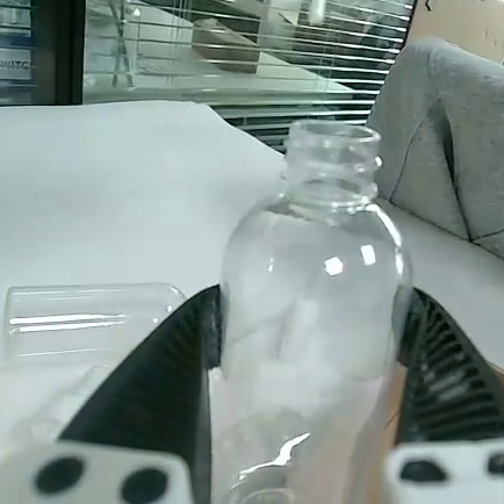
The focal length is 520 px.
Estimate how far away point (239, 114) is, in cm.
95.8
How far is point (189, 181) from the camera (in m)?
0.508
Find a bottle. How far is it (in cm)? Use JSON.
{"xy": [316, 329], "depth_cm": 11.6}
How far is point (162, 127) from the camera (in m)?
0.617
